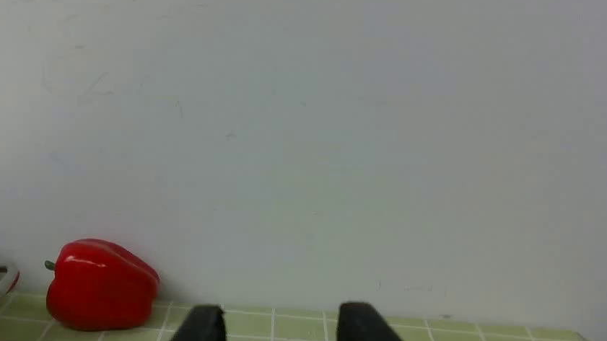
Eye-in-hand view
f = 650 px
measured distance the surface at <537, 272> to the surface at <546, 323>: 2.1 inches
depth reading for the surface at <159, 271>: 23.6 inches
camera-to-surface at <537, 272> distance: 23.7 inches
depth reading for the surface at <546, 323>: 24.3 inches
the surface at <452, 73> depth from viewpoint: 21.4 inches
